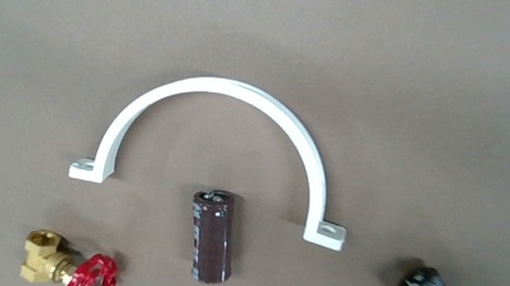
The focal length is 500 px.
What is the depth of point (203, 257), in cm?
35.1
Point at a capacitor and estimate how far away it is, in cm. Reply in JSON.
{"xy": [212, 205], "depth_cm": 34.2}
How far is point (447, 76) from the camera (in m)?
0.315
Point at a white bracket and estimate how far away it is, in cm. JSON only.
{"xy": [324, 234], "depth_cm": 33.6}
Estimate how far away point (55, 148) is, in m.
0.380
